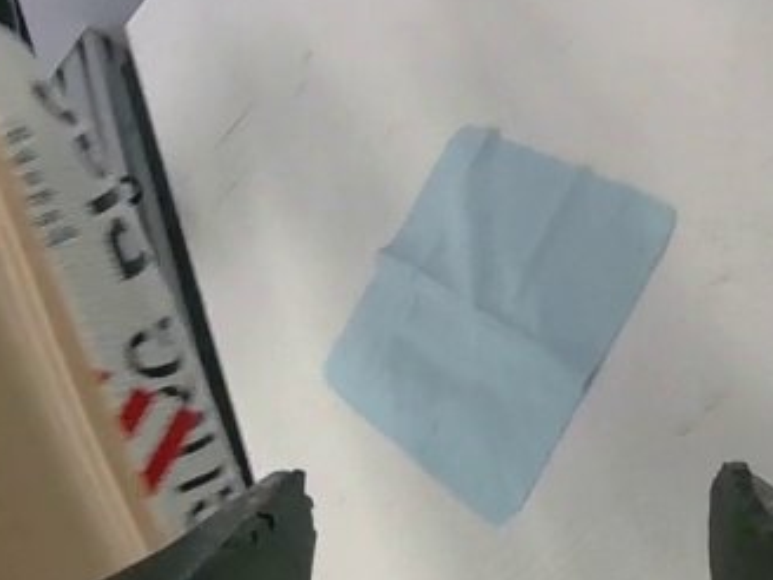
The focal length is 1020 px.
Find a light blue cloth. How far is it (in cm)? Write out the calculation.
Location: (519, 260)
Endpoints: (410, 453), (569, 166)
Size in pixels = sqrt((569 - 410)^2 + (453 - 166)^2) = 328 px
True size: about 13.2 cm
Distance from the camera = focal length * true size / size in pixels = 1020 * 13.2 / 328 = 41.0 cm
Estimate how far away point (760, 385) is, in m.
0.325
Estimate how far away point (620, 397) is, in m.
0.359
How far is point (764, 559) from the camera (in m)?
0.115
